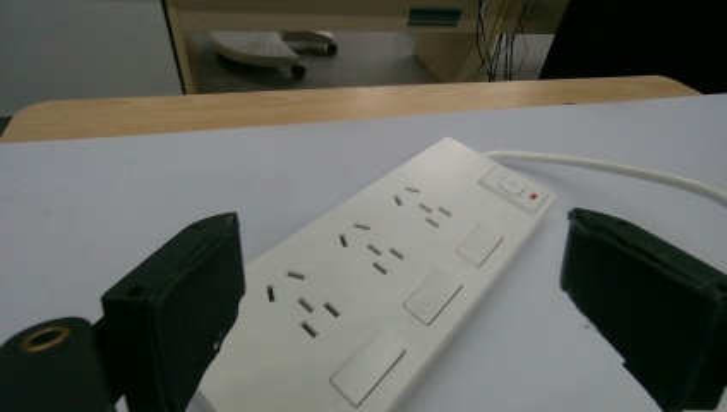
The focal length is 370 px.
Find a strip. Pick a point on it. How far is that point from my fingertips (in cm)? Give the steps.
Where the fingertips would meet: pixel (395, 230), depth: about 11.4 cm
Strip: pixel (386, 277), depth: about 17.1 cm
Ahead = object depth - fingertip depth = 17.1 - 11.4 = 5.7 cm
Right of the fingertips: about 0.1 cm
Down from the fingertips: about 2.5 cm
Straight-line distance = sqrt(ahead^2 + right^2 + down^2) = sqrt(5.7^2 + 0.1^2 + 2.5^2) = 6.2 cm
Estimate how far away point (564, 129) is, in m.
0.349
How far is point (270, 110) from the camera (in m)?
0.345
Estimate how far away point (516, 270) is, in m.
0.216
